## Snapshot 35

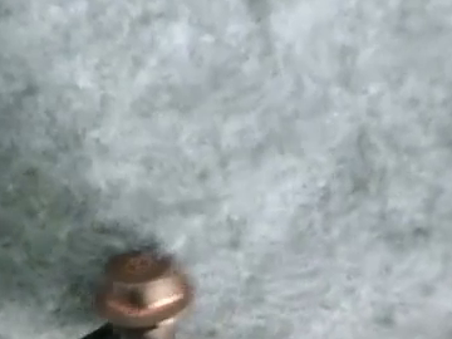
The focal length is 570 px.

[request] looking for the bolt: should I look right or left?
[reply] left
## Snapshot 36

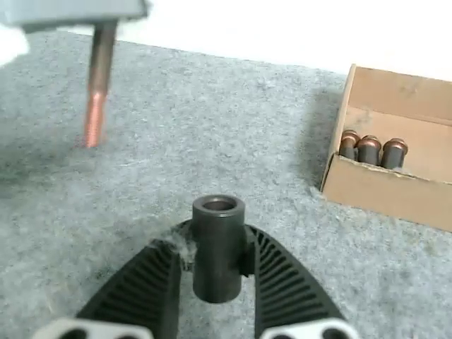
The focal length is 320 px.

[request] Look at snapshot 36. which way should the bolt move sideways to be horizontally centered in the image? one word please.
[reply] right
